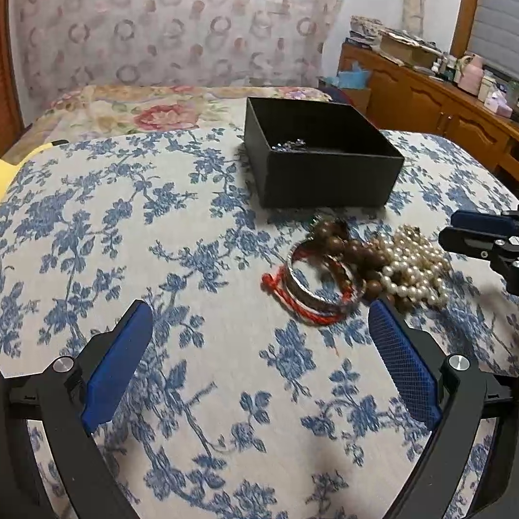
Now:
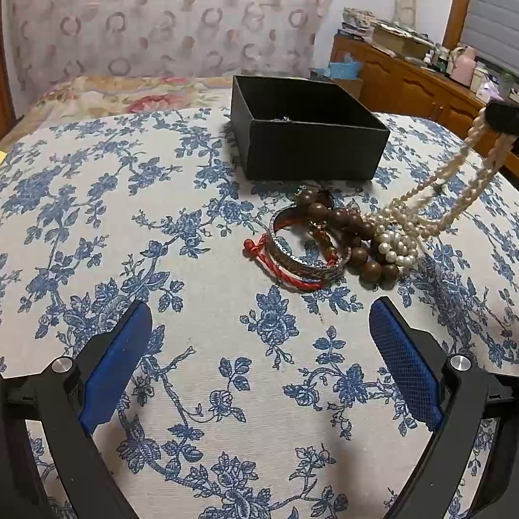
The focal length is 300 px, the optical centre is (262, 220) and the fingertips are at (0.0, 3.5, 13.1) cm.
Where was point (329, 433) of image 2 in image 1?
[343, 460]
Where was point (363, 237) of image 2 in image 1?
[378, 269]
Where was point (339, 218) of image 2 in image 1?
[355, 253]
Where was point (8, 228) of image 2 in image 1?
[21, 255]
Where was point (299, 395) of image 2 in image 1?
[315, 425]
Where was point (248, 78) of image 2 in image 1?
[262, 100]
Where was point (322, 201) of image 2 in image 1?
[339, 234]
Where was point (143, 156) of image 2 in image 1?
[157, 181]
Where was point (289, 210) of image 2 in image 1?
[306, 243]
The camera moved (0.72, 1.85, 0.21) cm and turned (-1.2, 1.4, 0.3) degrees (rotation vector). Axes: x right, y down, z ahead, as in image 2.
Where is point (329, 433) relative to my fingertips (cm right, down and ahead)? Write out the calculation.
In image 1: (343, 460)
Lens distortion: too large to triangulate
Estimated depth ≈ 11.5 cm
Right of the camera ≈ 3.2 cm
Down from the camera ≈ 10.2 cm
Offset = (right, down, depth) - fingertips = (3.2, 10.2, 11.5) - (0.0, 3.5, 13.1) = (3.2, 6.7, -1.6) cm
Would the fingertips close on that exact spot? no
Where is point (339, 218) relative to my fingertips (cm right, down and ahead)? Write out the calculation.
In image 1: (355, 253)
Lens distortion: small
Without the rotation = (355, 253) rotated by (1.2, -1.4, -0.3) degrees = (347, 246)
Disparity in y = 246 - 218 = 28 px
Pixels from centre = 246 - 220 = 26 px
Depth = (focal length · move down - pixels from centre · move ahead) / disparity = (300 · 1.85 - 26 · 0.21) / 28 = (555 - 5.46) / 28 = 549.54 / 28 = 19.6 cm
Right of the camera ≈ 5.2 cm
Down from the camera ≈ -0.1 cm
Offset = (right, down, depth) - fingertips = (5.2, -0.1, 19.6) - (0.0, 3.5, 13.1) = (5.2, -3.6, 6.5) cm
Would the fingertips close on that exact spot? no
